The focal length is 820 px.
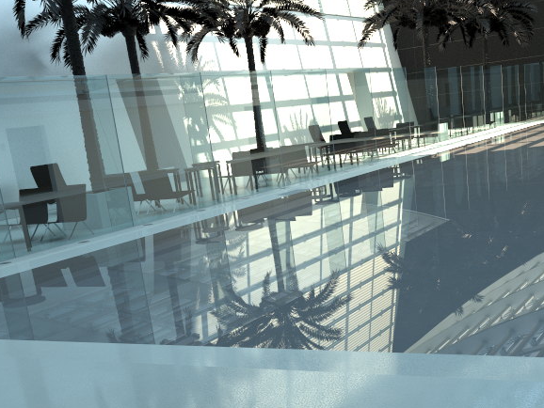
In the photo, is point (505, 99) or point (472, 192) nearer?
point (472, 192)

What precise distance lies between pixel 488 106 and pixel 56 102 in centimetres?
2453

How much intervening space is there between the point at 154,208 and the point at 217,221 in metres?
1.58

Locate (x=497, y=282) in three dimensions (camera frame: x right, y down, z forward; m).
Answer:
(2.04, 0.70, 7.37)

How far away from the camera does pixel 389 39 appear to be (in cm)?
4433

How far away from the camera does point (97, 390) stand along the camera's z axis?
5.46 m

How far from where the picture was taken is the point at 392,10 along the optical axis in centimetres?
3095

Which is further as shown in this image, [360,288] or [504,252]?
[504,252]

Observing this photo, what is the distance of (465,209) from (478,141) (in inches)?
720

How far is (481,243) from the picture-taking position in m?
9.50

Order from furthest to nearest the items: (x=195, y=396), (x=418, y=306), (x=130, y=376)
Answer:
(x=418, y=306)
(x=130, y=376)
(x=195, y=396)

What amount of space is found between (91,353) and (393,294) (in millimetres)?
2709

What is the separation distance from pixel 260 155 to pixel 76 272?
879cm

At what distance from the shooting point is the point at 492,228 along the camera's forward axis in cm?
1040

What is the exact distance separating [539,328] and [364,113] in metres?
19.0

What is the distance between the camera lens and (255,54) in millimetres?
32604

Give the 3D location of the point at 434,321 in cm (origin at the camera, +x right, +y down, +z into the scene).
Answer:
(127, 90, 631)

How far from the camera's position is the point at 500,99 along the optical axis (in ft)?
121

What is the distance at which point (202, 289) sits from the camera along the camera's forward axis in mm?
8821

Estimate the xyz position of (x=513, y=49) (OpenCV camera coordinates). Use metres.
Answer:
(11.85, -7.45, 41.85)

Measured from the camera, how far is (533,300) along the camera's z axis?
6.56m

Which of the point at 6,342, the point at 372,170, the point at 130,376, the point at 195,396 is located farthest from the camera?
the point at 372,170

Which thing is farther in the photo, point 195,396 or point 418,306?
point 418,306
